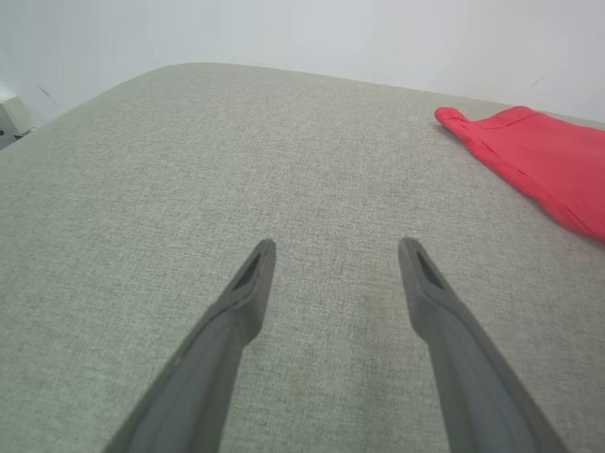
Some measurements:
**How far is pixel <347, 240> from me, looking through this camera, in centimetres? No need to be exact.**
18 cm.

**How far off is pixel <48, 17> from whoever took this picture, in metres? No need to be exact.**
0.63 m.

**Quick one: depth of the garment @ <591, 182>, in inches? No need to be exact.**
8 in.

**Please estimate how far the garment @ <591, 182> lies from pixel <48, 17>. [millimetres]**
920 mm.

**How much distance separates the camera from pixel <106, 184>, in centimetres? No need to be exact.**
22 cm.

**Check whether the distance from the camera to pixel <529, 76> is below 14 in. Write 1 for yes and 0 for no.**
0

